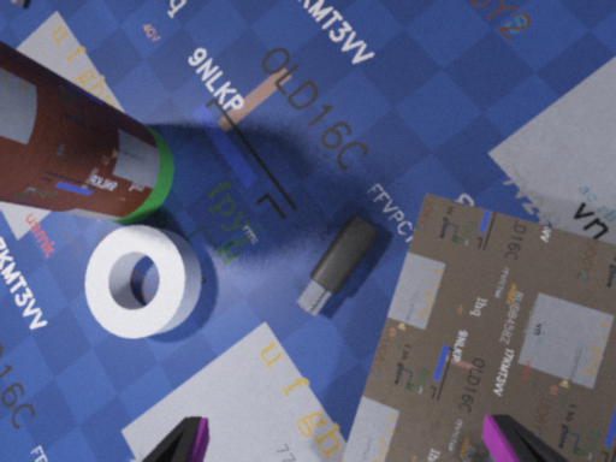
**Question:** I want to know the distance between the gripper fingertips and the plug at (338, 264). Answer in cm.
**Answer:** Approx. 10.7cm.

**Question:** How far is the roll of tape at (117, 288) in front of your fingers, counting only the gripper's forward direction (cm)?
**Answer:** Approx. 13.1cm.

**Question:** To get my fingers lined up with the roll of tape at (117, 288), which way and how far do I move sideways (cm)?
**Answer:** 11.7cm left.

**Question:** Still short of point (337, 223) after the jaws advance 30cm straight ahead?
**Answer:** No.

**Question:** How far is point (191, 363) laterally from where the fingertips are (cm)?
**Answer:** 7.5cm left.

**Question:** sideways move needed to align with point (431, 412) (cm)?
**Answer:** 4.3cm right.

